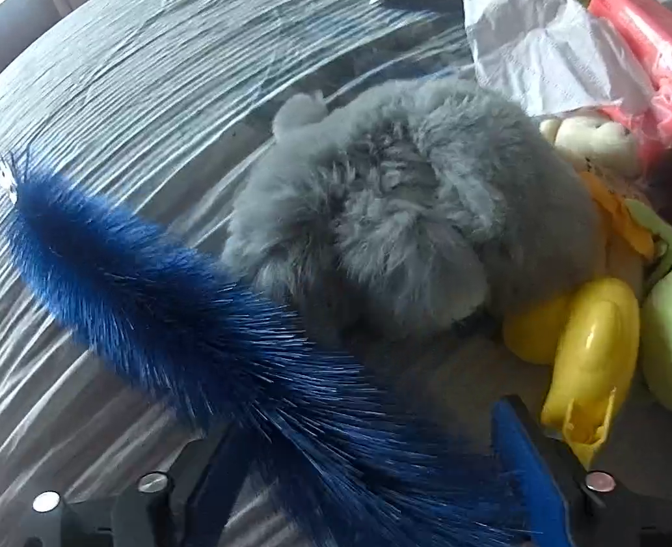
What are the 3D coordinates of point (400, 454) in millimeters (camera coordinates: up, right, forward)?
(-51, 17, 104)

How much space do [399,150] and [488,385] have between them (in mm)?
92

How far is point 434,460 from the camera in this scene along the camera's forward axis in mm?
104

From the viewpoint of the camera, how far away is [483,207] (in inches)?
4.39

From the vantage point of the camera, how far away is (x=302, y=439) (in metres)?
0.107

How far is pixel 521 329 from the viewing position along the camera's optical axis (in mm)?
129

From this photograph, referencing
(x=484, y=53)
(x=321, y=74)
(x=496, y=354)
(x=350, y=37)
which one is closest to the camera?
(x=496, y=354)

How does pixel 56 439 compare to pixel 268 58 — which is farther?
pixel 268 58

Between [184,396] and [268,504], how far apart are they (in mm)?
54

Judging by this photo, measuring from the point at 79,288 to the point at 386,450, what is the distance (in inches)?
4.75

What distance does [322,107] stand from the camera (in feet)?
0.587

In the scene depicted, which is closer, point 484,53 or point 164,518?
point 164,518

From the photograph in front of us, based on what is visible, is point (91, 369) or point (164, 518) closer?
point (164, 518)

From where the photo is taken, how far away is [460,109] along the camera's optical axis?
0.397 ft

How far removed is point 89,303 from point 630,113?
25.8 cm

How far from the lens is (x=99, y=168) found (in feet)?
0.755

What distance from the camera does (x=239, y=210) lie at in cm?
13.7

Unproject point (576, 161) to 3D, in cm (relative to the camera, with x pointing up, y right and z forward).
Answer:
(5.2, 10.6, 15.1)

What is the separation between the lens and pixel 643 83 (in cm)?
14.6

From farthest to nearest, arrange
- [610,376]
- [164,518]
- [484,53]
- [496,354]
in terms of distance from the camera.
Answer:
[484,53] > [496,354] > [610,376] > [164,518]

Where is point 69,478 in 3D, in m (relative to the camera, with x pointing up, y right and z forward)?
(-0.092, -0.128, 0.140)

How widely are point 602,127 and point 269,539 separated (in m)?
0.224

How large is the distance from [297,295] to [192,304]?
0.033m
